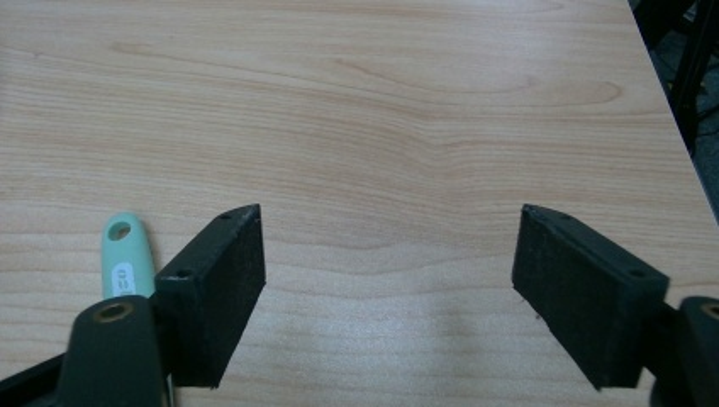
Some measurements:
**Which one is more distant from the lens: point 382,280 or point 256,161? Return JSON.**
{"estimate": "point 256,161"}

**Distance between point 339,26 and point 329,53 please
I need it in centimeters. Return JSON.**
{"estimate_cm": 2.2}

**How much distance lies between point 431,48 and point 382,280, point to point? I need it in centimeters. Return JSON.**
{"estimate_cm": 12.6}

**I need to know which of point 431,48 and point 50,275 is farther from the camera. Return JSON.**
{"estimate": "point 431,48"}

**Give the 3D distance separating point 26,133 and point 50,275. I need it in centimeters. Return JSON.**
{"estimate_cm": 7.3}

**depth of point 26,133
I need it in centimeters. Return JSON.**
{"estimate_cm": 16.0}

